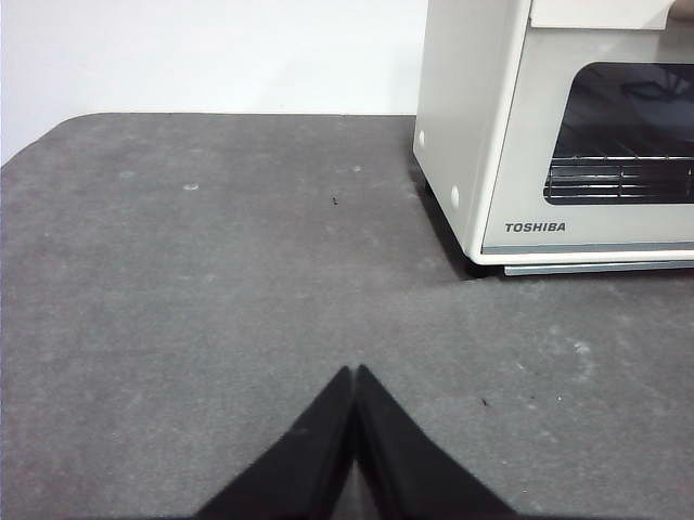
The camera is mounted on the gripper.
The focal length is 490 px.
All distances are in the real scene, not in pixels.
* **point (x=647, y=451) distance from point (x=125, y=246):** 0.380 m
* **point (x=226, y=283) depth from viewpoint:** 0.360 m
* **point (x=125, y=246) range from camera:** 0.397 m
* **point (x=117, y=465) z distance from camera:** 0.234 m
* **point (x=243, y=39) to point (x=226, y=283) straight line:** 0.426 m
